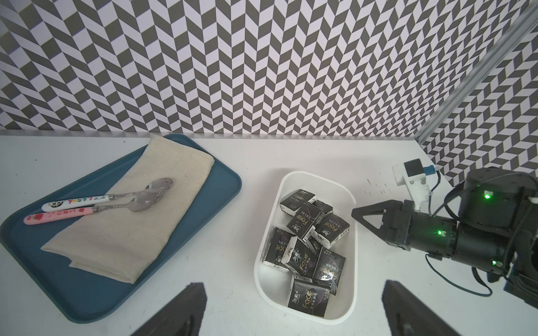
The camera sees the beige cloth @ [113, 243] at a depth of 30 centimetres.
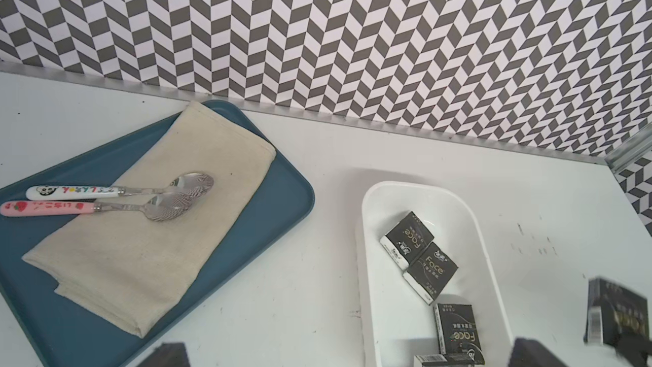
The camera sees the beige cloth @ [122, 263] at a depth of 36 centimetres.
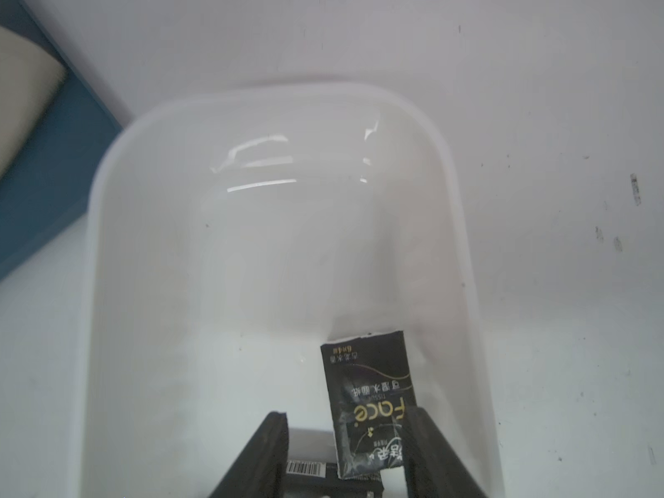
The camera sees the white storage box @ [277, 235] at a depth of 19 centimetres.
